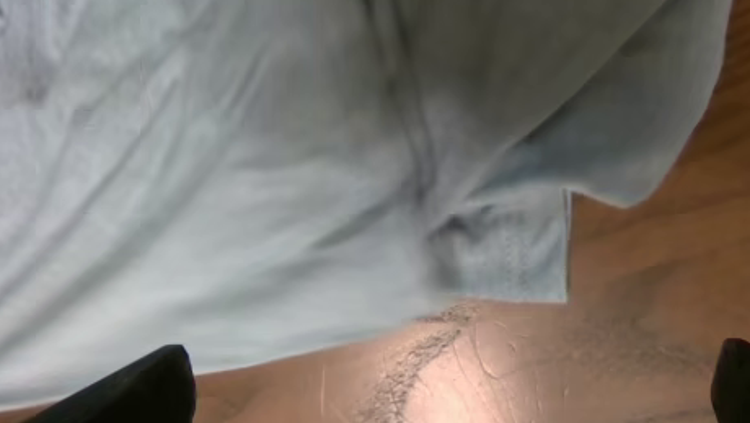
gripper axis vs the garment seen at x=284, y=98: inside 3 cm? Write 1 for yes and 0 for no. 0
fingertips to the garment, forward component along the approach axis only? [centimetres] The garment is 11.4 cm ahead.
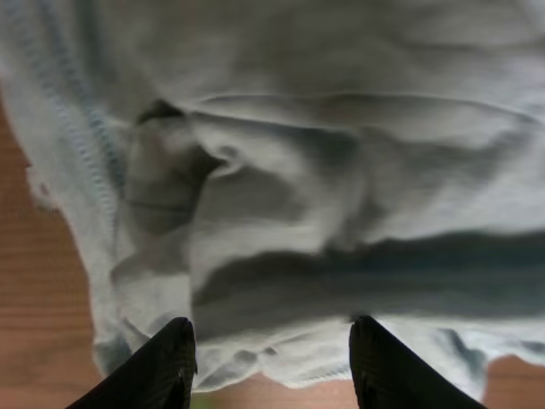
fingertips to the garment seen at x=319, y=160, forward component along the approach axis only? [centimetres] The garment is 1.6 cm ahead.
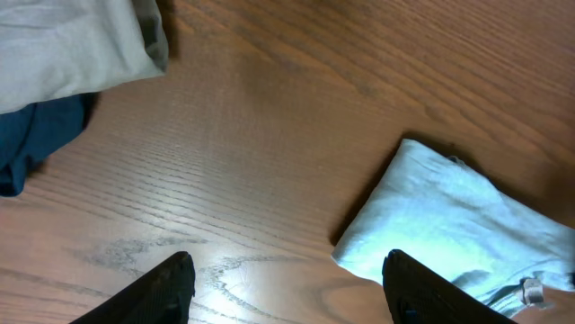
fingertips to the garment seen at x=42, y=126, forward component along the approach axis only? [centimetres] The garment seen at x=42, y=126 is 13.2 cm ahead.
